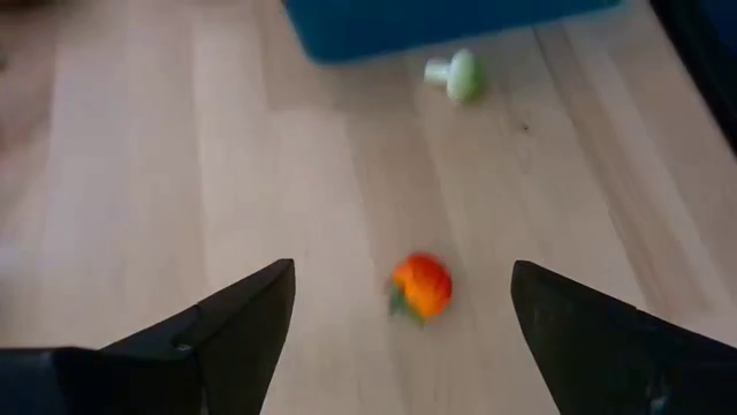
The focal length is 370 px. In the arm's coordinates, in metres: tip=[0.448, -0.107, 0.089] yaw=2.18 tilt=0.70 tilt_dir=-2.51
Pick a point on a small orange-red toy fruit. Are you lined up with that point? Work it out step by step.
Small orange-red toy fruit: pixel (422, 285)
Going straight down, the gripper lands at: (395, 310)
Error right in the picture ≈ 0.012 m
Error up in the picture ≈ 0.009 m
Picture right, in the arm's axes = (cos(yaw), sin(yaw)) = (cos(2.18), sin(2.18)) = (-0.572, 0.820)
Picture up, in the arm's axes = (-sin(yaw), cos(yaw)) = (-0.820, -0.572)
Move = error right × picture right + error up × picture up = 0.012 × (-0.572, 0.820) + 0.009 × (-0.820, -0.572) = (-0.014, 0.005) m
Target = tip + move = (0.448, -0.107) + (-0.014, 0.005) = (0.434, -0.102) m
Distance to move = √((-0.014)² + 0.005²) = 0.015 m
Lined up (within 0.02 m)? 0.015 < 0.02, so yes
